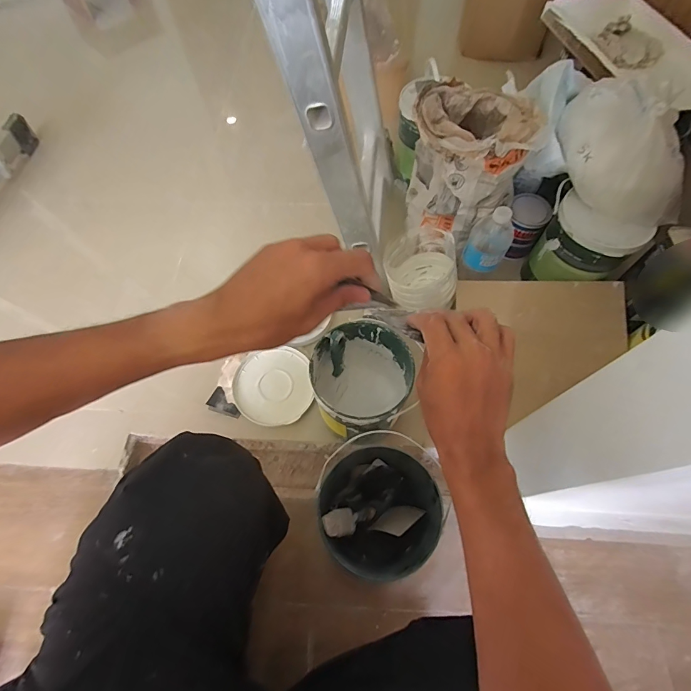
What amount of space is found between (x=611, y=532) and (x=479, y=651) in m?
0.588

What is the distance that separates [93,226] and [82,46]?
3.090 ft

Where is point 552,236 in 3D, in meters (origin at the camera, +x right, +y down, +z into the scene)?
(0.430, -0.225, 0.788)

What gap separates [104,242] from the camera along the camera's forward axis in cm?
112.7

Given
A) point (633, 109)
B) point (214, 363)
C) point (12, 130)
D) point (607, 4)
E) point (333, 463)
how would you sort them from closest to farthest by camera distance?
point (333, 463)
point (633, 109)
point (214, 363)
point (607, 4)
point (12, 130)

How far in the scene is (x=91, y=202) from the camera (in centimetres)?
109.1

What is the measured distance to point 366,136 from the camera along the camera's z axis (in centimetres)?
87.3

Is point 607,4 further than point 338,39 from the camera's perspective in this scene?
Yes

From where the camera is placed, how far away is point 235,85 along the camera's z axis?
4.210 ft

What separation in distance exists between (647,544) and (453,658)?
608 mm

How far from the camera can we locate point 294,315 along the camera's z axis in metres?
0.285

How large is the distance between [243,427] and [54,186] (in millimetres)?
938

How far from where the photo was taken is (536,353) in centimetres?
76.3

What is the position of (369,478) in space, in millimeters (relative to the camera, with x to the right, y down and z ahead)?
(41, 227, 649)

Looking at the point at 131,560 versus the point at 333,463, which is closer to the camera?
the point at 131,560

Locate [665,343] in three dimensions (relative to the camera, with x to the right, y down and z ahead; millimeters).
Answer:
(261, -2, 310)

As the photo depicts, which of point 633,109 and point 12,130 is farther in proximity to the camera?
point 12,130

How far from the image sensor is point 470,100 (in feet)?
2.380

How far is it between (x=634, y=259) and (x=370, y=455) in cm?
65.0

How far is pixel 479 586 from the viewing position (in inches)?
10.90

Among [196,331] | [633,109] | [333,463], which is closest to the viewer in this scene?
[196,331]

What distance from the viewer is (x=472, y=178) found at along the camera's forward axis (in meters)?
0.688

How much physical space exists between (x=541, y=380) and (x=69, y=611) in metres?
0.765
